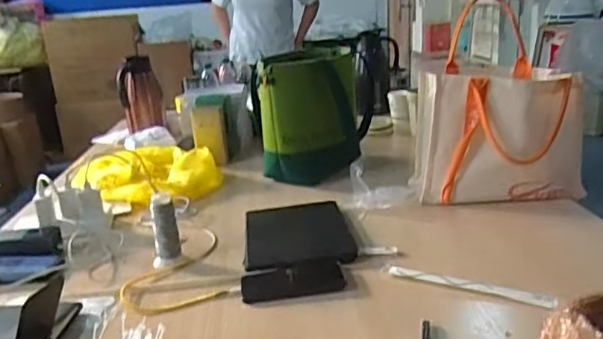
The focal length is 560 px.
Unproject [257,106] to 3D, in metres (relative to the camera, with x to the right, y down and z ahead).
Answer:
(-0.111, -0.158, 1.412)

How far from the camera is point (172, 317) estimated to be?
81.6 cm

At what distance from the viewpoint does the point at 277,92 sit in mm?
1278

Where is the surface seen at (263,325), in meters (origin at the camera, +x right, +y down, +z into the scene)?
(-0.052, 0.214, 0.776)

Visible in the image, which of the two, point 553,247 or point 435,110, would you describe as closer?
point 553,247

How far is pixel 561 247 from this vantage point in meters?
0.909

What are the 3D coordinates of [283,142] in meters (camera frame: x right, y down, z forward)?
(-0.041, -0.064, 1.319)

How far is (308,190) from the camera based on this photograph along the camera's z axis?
1.325 m

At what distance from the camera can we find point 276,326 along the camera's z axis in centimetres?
77.1

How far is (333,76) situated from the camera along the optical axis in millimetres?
1262

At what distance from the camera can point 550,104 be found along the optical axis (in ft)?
3.626

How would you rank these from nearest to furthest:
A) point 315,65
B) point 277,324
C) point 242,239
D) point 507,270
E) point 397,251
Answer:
point 277,324 < point 507,270 < point 397,251 < point 242,239 < point 315,65

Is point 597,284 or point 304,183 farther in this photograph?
point 304,183

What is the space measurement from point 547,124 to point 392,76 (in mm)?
1029

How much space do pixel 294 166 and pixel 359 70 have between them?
738 mm

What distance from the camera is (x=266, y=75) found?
50.59 inches

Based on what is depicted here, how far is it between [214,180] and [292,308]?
0.639m

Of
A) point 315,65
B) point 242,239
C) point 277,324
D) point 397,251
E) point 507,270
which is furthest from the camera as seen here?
point 315,65

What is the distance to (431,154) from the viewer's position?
1.176 meters

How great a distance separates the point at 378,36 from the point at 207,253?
1.237m

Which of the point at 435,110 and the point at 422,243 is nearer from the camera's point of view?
the point at 422,243

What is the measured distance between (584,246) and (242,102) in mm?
1078

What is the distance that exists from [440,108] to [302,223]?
0.369m
